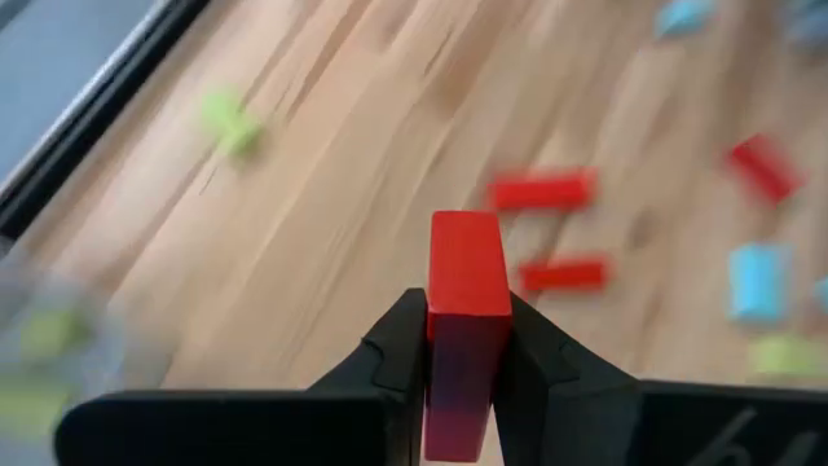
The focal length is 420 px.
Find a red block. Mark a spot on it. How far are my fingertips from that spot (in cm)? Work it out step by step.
Where the fingertips would meet: at (455, 310), depth ≈ 11.0 cm
Red block: at (470, 303), depth ≈ 8.0 cm
Ahead = object depth - fingertip depth = 8.0 - 11.0 = -3.0 cm
Right of the fingertips ≈ 0.0 cm
Down from the fingertips ≈ -0.6 cm
Straight-line distance = sqrt(ahead^2 + right^2 + down^2) = sqrt((-3.0)^2 + 0.0^2 + (-0.6)^2) = 3.1 cm
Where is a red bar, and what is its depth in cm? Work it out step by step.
Pixel: (757, 157)
Edge pixels: (743, 142), (789, 194)
Size in the image = sqrt((789 - 743)^2 + (194 - 142)^2) = 69 px
True size ≈ 6.3 cm
Depth = focal length * true size / size in the image = 420 * 6.3 / 69 = 38.3 cm
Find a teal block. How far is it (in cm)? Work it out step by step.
Pixel: (760, 260)
Edge pixels: (759, 244), (759, 321)
Size in the image = 321 - 244 = 77 px
True size ≈ 7.1 cm
Depth = focal length * true size / size in the image = 420 * 7.1 / 77 = 38.7 cm
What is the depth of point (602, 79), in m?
0.420
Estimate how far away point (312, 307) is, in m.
0.337
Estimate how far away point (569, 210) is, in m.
0.376
